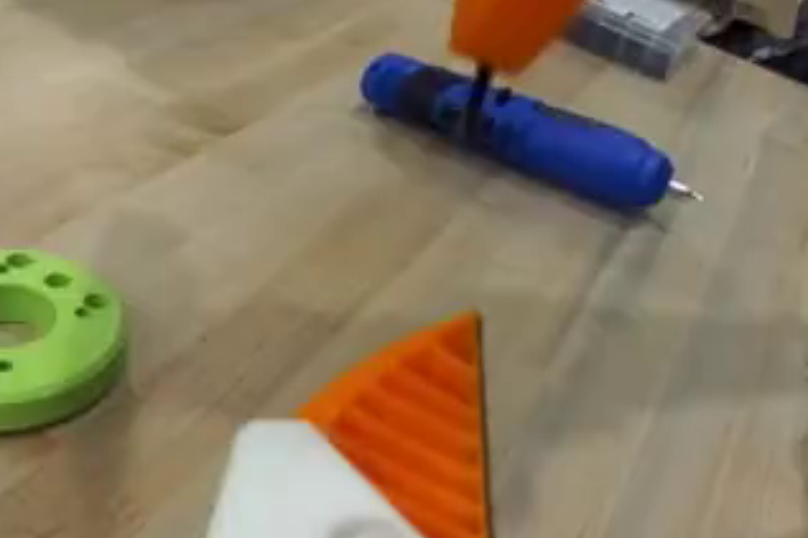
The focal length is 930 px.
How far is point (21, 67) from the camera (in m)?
0.534
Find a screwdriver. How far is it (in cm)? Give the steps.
Location: (533, 136)
Edge pixels: (370, 64), (697, 200)
Size in pixels = sqrt((697 - 370)**2 + (200 - 64)**2) = 354 px
Real size ~ 23.6 cm
Distance = focal length * real size / size in pixels = 930 * 23.6 / 354 = 62.0 cm
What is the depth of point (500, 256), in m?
0.513
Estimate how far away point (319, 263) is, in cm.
46.3
